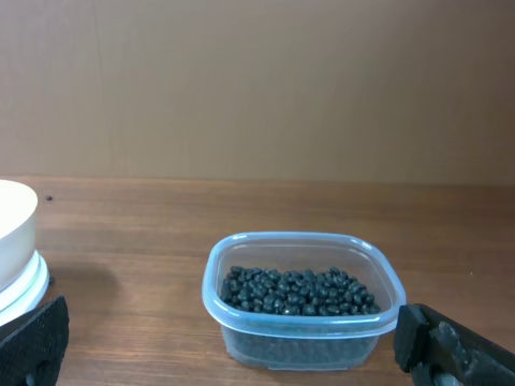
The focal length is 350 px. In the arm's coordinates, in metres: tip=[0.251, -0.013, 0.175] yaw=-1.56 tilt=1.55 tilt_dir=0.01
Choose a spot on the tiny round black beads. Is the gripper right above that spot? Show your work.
Tiny round black beads: at (300, 292)
Where the gripper would land: below the picture
Offset right in the picture: about 0.055 m
Offset up in the picture: about 0.155 m
Picture right, in the arm's axes = (cos(yaw), sin(yaw)) = (cos(-1.56), sin(-1.56)) = (0.011, -1.000)
Picture up, in the arm's axes = (-sin(yaw), cos(yaw)) = (1.000, 0.011)
Move = offset right * picture right + offset up * picture up = 0.055 * (0.011, -1.000) + 0.155 * (1.000, 0.011) = (0.156, -0.053) m
Target = tip + move = (0.251, -0.013) + (0.156, -0.053) = (0.407, -0.066) m
Distance to move = sqrt(0.156^2 + (-0.053)^2) = 0.165 m
Lined up (within 0.02 m)? 0.165 >= 0.02, so no
